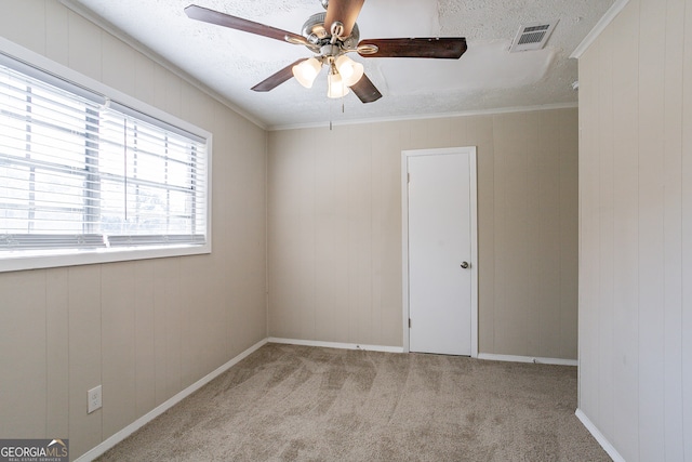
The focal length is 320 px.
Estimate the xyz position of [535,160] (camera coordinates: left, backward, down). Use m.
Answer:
(-1.88, -3.21, -0.70)

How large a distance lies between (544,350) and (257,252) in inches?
124

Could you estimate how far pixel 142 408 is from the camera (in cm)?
214

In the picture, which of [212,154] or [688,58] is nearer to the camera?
[688,58]

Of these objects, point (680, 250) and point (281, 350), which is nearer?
point (680, 250)

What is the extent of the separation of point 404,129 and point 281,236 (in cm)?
186

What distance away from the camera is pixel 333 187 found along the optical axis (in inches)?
146

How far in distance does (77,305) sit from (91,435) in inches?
29.6

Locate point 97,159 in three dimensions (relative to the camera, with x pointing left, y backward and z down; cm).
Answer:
(145, -189, -42)

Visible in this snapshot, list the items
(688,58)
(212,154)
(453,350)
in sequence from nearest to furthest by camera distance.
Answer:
1. (688,58)
2. (212,154)
3. (453,350)

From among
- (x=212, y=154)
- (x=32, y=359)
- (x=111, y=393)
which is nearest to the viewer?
(x=32, y=359)

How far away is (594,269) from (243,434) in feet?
8.08

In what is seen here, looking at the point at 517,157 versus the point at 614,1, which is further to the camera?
the point at 517,157

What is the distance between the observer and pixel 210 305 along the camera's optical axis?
2848mm

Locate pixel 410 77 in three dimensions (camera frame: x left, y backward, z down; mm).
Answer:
(-519, -2604, -1239)

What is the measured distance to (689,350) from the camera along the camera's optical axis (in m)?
1.31

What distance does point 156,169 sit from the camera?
2314 millimetres

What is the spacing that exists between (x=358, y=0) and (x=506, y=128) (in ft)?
8.55

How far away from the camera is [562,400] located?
2453mm

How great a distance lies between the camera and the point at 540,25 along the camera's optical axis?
1.92 meters

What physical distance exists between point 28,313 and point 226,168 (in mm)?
1874

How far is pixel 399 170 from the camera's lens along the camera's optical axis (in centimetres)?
352

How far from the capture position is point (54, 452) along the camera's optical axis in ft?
5.40
